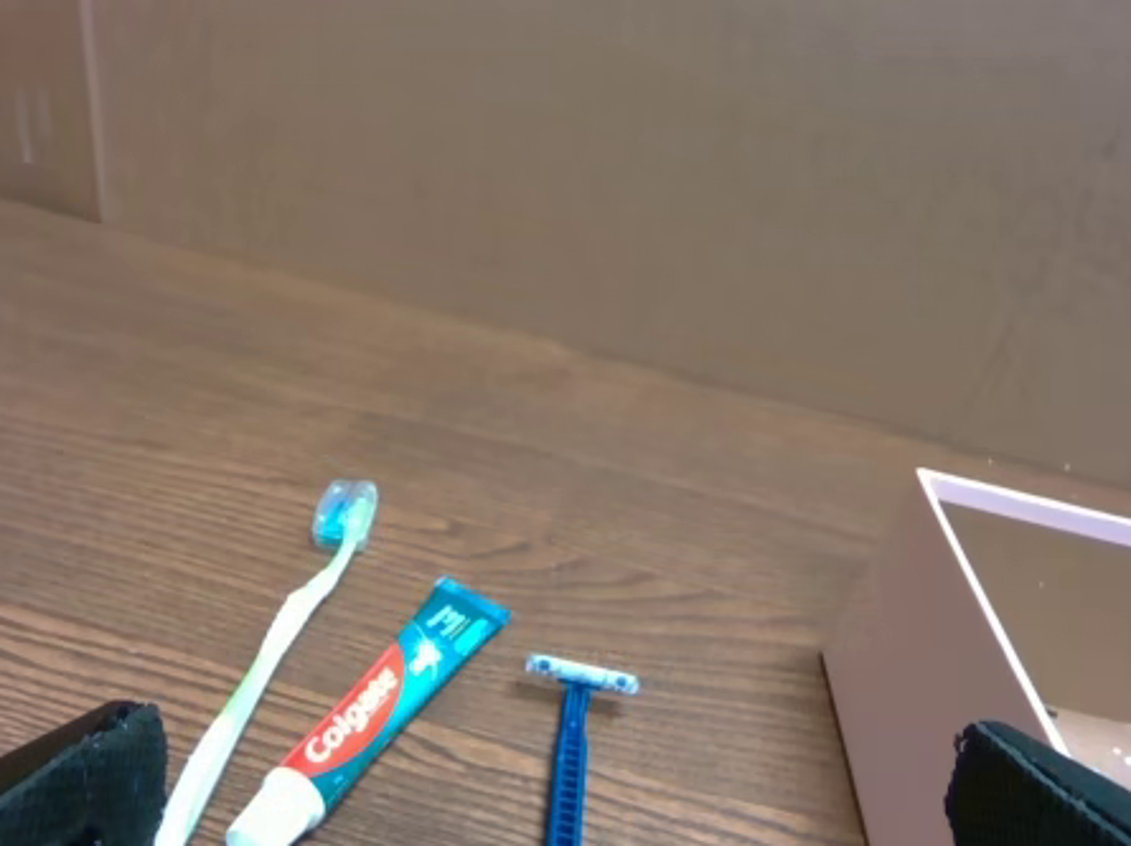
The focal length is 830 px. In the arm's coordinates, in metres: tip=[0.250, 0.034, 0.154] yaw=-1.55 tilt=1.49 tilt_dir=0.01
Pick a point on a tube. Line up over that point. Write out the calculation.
Tube: at (458, 621)
Going straight down, the gripper lands: below the picture
Gap right in the picture ≈ -0.004 m
Gap up in the picture ≈ 0.190 m
Picture right, in the arm's axes = (cos(yaw), sin(yaw)) = (cos(-1.55), sin(-1.55)) = (0.021, -1.000)
Picture up, in the arm's axes = (-sin(yaw), cos(yaw)) = (1.000, 0.021)
Move = gap right × picture right + gap up × picture up = -0.004 × (0.021, -1.000) + 0.190 × (1.000, 0.021) = (0.190, 0.008) m
New position = tip + move = (0.250, 0.034) + (0.190, 0.008) = (0.440, 0.042) m
Distance to move = √(0.190² + 0.008²) = 0.190 m
Lined up before moving (within 0.02 m)? 0.190 ≥ 0.02, so no
